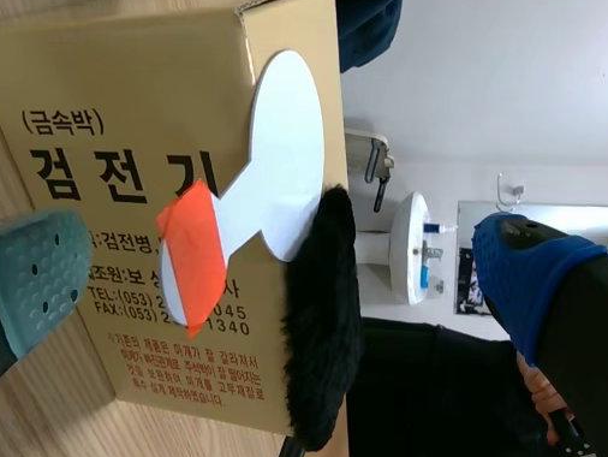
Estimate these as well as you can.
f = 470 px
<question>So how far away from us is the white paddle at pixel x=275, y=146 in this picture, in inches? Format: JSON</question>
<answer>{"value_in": 5.8}</answer>
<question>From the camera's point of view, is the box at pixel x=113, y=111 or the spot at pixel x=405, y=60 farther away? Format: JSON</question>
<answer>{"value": "spot at pixel x=405, y=60"}</answer>
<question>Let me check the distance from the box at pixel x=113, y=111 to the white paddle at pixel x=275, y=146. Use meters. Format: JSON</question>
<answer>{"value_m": 0.051}</answer>
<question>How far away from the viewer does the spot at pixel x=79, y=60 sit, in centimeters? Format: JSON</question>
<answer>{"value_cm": 13.8}</answer>
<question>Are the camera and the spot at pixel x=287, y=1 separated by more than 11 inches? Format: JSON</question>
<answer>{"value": false}</answer>
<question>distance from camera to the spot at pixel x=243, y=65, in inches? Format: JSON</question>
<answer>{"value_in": 5.1}</answer>
